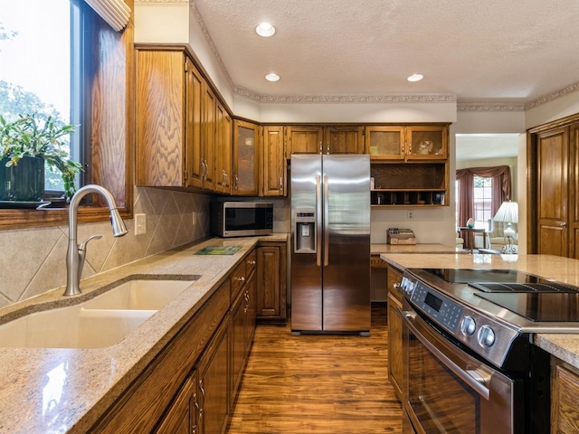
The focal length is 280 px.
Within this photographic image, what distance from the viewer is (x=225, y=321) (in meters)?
1.49

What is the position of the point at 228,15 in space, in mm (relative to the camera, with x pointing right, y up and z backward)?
(-434, 1429, -1993)

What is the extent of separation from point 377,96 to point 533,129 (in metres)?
2.09

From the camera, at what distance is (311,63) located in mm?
2631

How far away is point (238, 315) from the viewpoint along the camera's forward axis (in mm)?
1836

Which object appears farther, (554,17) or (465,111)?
(465,111)

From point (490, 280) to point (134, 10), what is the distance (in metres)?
2.46

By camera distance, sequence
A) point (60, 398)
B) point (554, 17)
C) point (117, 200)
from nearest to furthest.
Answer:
point (60, 398) → point (117, 200) → point (554, 17)

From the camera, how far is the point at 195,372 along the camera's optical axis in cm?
101

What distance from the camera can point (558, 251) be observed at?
332 centimetres

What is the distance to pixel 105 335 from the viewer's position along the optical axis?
1066 mm

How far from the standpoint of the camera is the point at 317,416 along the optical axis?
1.72 metres

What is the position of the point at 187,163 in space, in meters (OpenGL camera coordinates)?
(-0.66, 0.35, -1.81)

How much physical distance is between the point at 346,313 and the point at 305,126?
84.9 inches

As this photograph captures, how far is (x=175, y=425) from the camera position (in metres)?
0.84

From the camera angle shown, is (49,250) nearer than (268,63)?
Yes

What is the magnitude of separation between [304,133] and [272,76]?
2.41 ft

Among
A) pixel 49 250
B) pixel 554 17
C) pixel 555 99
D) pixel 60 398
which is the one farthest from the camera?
pixel 555 99

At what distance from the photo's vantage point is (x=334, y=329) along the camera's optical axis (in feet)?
9.24

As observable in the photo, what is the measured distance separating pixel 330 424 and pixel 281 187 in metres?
2.32

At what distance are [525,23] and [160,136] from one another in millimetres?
2725

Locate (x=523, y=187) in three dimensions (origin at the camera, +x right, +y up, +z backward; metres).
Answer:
(3.12, 0.39, -3.75)

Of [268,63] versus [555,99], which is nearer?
[268,63]
